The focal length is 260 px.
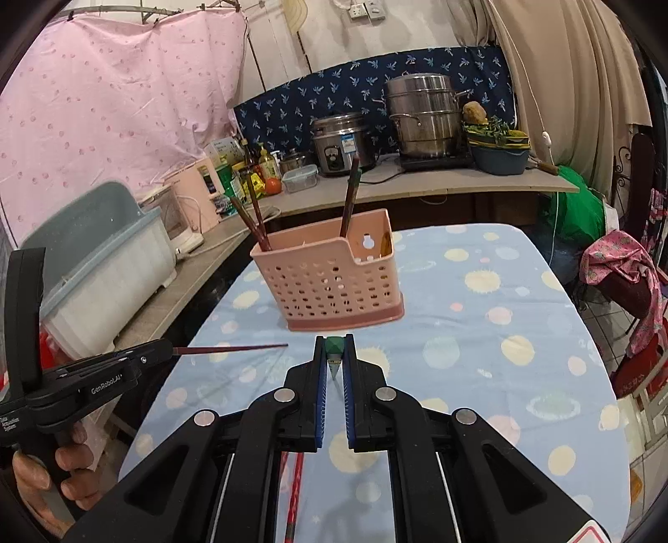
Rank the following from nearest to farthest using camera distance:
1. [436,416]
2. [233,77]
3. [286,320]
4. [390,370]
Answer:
[436,416]
[390,370]
[286,320]
[233,77]

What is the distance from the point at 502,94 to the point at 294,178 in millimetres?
1022

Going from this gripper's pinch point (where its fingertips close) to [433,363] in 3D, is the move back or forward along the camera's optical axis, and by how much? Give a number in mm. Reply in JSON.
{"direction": "forward", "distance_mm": 157}

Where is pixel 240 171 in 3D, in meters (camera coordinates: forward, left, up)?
(1.086, 0.448, 0.514)

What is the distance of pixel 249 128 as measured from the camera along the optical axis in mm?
1212

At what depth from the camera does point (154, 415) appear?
1.017ft

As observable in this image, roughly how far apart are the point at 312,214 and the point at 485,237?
24.85 inches

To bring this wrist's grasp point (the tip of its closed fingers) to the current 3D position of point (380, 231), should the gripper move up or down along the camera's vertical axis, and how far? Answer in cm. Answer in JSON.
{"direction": "up", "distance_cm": 10.4}

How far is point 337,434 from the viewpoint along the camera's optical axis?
249mm

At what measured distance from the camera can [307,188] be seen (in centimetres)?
98.3

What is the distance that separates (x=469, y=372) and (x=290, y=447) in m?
0.264

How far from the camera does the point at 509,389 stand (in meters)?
0.222

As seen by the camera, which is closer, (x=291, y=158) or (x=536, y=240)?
(x=536, y=240)

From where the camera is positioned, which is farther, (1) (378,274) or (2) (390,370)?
(1) (378,274)

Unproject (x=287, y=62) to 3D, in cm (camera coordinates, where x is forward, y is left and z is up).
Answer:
(101.3, 25.9, 117.8)

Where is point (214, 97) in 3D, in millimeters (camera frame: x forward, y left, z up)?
(935, 597, 905)

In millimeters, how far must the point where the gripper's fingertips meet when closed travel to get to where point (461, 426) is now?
79

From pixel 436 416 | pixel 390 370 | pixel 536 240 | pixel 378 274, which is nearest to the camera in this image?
pixel 436 416

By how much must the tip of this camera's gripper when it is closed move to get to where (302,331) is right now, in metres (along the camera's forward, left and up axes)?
(0.270, 0.053, -0.043)

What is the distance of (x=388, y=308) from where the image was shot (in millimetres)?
359

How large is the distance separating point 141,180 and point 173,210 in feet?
0.739

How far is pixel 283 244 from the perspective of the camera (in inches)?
14.96

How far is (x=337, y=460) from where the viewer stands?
22.4cm

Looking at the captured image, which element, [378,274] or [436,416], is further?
[378,274]

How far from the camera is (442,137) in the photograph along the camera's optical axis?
2.493 feet

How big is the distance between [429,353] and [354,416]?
260 millimetres

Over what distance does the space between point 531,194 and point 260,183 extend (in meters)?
1.122
